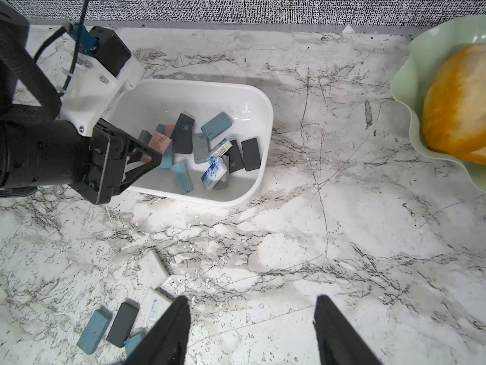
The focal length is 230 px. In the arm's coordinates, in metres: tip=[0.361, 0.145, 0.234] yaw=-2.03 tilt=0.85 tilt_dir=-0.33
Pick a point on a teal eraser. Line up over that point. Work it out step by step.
Teal eraser: pixel (98, 323)
Spot straight below the gripper: (279, 288)
Offset right in the picture ~ -0.247 m
Offset up in the picture ~ -0.045 m
Picture right, in the arm's axes = (cos(yaw), sin(yaw)) = (cos(-2.03), sin(-2.03)) = (-0.443, -0.896)
Picture up, in the arm's axes = (-sin(yaw), cos(yaw)) = (0.896, -0.443)
Move = offset right * picture right + offset up * picture up = -0.247 * (-0.443, -0.896) + (-0.045) * (0.896, -0.443) = (0.069, 0.241) m
Goal = tip + move = (0.361, 0.145) + (0.069, 0.241) = (0.430, 0.386) m
Distance to move = sqrt(0.069**2 + 0.241**2) = 0.251 m
Lined up before the move (within 0.02 m)? 0.251 >= 0.02, so no
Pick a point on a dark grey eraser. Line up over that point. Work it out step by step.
Dark grey eraser: pixel (126, 316)
Spot straight below the gripper: (279, 288)
Offset right in the picture ~ -0.208 m
Offset up in the picture ~ -0.036 m
Picture right, in the arm's axes = (cos(yaw), sin(yaw)) = (cos(-2.03), sin(-2.03)) = (-0.443, -0.896)
Picture up, in the arm's axes = (-sin(yaw), cos(yaw)) = (0.896, -0.443)
Move = offset right * picture right + offset up * picture up = -0.208 * (-0.443, -0.896) + (-0.036) * (0.896, -0.443) = (0.060, 0.202) m
Goal = tip + move = (0.361, 0.145) + (0.060, 0.202) = (0.421, 0.347) m
Distance to move = sqrt(0.060**2 + 0.202**2) = 0.211 m
Lined up before the move (within 0.02 m)? 0.211 >= 0.02, so no
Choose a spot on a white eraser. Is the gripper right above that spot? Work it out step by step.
White eraser: pixel (153, 269)
Spot straight below the gripper: (279, 288)
Offset right in the picture ~ -0.175 m
Offset up in the picture ~ 0.020 m
Picture right, in the arm's axes = (cos(yaw), sin(yaw)) = (cos(-2.03), sin(-2.03)) = (-0.443, -0.896)
Picture up, in the arm's axes = (-sin(yaw), cos(yaw)) = (0.896, -0.443)
Move = offset right * picture right + offset up * picture up = -0.175 * (-0.443, -0.896) + 0.020 * (0.896, -0.443) = (0.095, 0.148) m
Goal = tip + move = (0.361, 0.145) + (0.095, 0.148) = (0.456, 0.293) m
Distance to move = sqrt(0.095**2 + 0.148**2) = 0.176 m
Lined up (within 0.02 m)? 0.176 >= 0.02, so no
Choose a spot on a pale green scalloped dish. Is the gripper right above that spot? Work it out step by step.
Pale green scalloped dish: pixel (429, 55)
Spot straight below the gripper: (279, 288)
Offset right in the picture ~ 0.217 m
Offset up in the picture ~ 0.280 m
Picture right, in the arm's axes = (cos(yaw), sin(yaw)) = (cos(-2.03), sin(-2.03)) = (-0.443, -0.896)
Picture up, in the arm's axes = (-sin(yaw), cos(yaw)) = (0.896, -0.443)
Move = offset right * picture right + offset up * picture up = 0.217 * (-0.443, -0.896) + 0.280 * (0.896, -0.443) = (0.155, -0.318) m
Goal = tip + move = (0.361, 0.145) + (0.155, -0.318) = (0.516, -0.173) m
Distance to move = sqrt(0.155**2 + (-0.318)**2) = 0.354 m
Lined up (within 0.02 m)? 0.354 >= 0.02, so no
